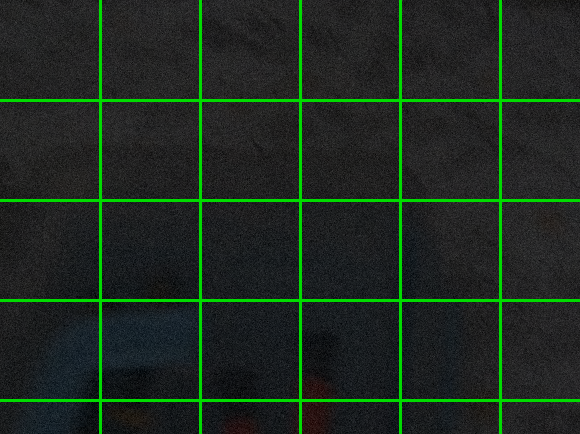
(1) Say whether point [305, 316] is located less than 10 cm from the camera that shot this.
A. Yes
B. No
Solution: B
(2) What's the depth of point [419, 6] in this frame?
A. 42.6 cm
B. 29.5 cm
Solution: A
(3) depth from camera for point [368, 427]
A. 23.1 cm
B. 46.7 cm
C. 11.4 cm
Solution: A
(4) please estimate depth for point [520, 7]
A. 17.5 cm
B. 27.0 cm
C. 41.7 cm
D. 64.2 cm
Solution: C
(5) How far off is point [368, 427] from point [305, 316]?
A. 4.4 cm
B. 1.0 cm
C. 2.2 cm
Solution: A
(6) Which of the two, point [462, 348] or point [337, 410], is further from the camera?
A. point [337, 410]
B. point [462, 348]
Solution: B
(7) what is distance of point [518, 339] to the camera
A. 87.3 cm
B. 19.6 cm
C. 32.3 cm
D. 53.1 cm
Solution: C
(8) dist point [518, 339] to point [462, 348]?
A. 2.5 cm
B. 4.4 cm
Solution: A
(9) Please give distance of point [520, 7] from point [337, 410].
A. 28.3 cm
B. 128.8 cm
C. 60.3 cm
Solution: A
